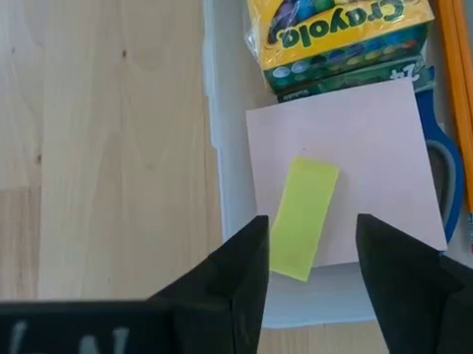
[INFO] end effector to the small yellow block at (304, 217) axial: 2 cm
